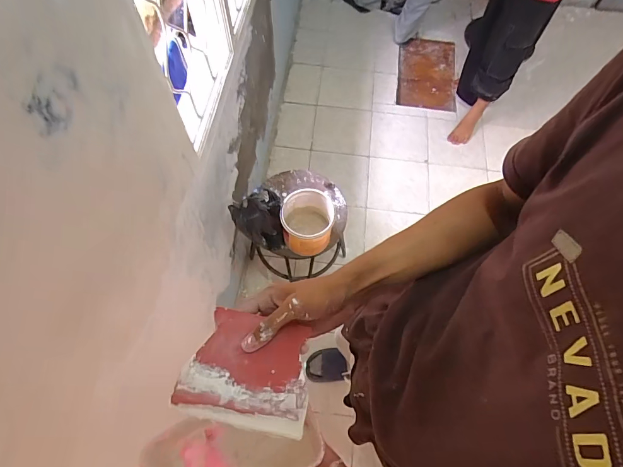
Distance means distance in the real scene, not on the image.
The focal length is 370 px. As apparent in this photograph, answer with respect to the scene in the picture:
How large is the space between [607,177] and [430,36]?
8.514 ft

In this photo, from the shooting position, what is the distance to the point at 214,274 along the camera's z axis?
48.60 inches

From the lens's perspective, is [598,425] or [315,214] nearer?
[598,425]

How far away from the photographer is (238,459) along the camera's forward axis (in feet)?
1.442

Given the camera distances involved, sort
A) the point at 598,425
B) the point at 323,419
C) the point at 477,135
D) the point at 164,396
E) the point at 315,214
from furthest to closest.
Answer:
the point at 477,135, the point at 323,419, the point at 315,214, the point at 164,396, the point at 598,425

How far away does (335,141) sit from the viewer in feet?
6.436

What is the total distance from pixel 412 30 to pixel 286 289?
8.033ft

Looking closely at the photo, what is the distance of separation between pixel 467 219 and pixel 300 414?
0.290 meters

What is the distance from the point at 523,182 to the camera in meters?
0.368

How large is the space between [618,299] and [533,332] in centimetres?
7.1

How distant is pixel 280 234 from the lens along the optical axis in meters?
1.220

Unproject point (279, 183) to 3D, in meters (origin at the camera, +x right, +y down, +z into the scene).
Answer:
(-0.111, -0.173, 1.274)

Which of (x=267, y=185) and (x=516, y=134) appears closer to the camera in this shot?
(x=267, y=185)

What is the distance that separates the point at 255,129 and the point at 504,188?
1180mm

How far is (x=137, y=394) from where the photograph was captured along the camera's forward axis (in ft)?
2.599

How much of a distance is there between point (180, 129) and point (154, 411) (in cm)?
62.3

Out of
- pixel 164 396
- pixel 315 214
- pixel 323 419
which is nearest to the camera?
pixel 164 396

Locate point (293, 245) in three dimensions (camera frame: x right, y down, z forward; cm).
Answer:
(-5.5, 3.6, 111.4)

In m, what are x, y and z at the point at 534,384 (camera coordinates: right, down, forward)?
(0.154, 0.104, 0.252)

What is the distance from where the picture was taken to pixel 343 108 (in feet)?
6.873

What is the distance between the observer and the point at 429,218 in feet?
1.514

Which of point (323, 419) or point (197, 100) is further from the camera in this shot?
point (323, 419)

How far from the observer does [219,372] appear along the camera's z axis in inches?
14.13
